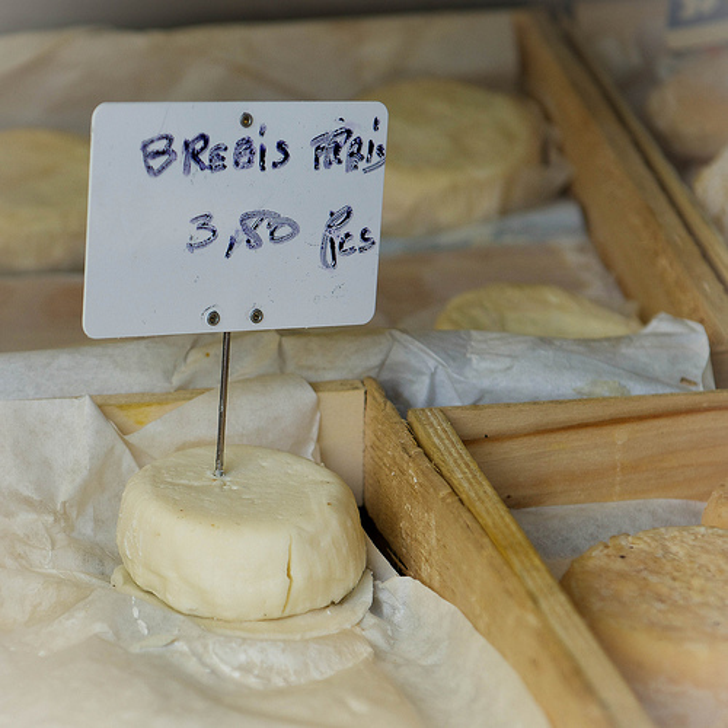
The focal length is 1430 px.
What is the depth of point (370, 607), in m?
0.519
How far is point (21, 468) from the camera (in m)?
0.546
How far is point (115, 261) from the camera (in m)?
0.489
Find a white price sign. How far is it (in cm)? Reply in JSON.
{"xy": [232, 216], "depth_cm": 49.9}
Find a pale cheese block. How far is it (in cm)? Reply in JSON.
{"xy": [242, 533], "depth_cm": 48.6}
